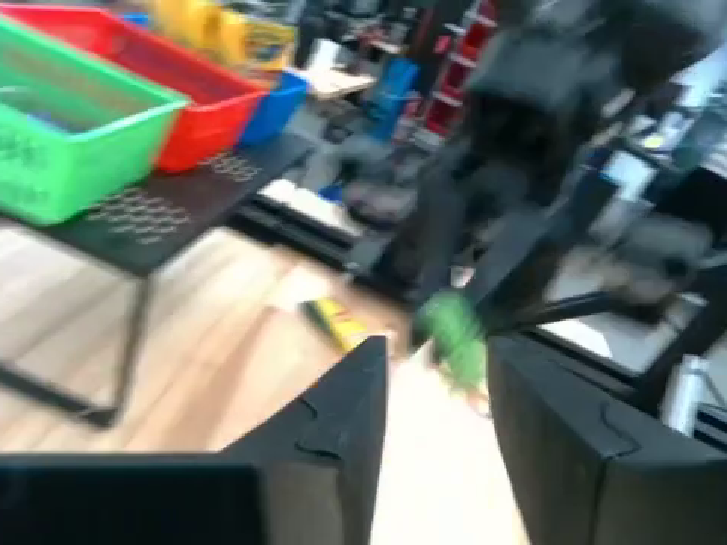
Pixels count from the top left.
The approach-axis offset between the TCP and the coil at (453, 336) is 7.8 centimeters.
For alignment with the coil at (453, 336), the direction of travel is right.
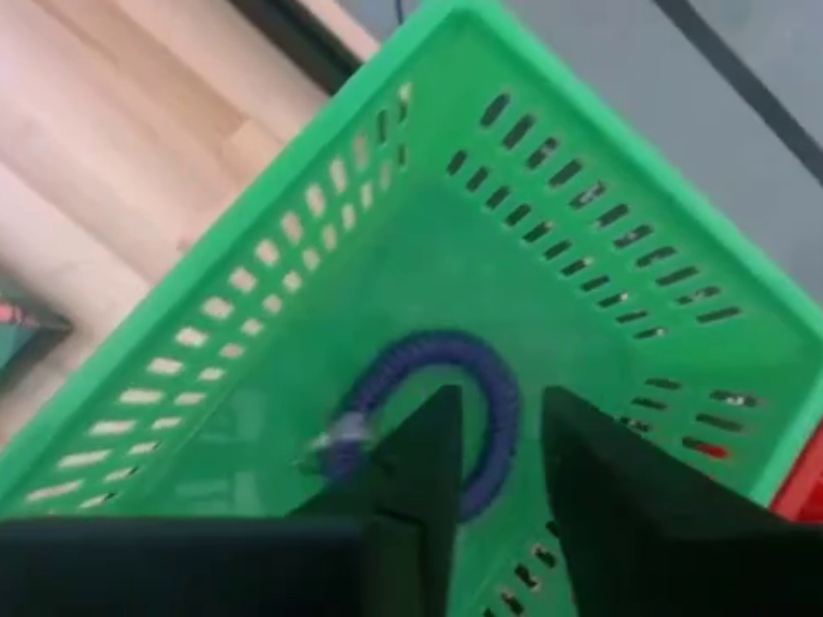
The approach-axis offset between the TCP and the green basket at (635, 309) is 4.6 centimeters.
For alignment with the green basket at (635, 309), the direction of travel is right.
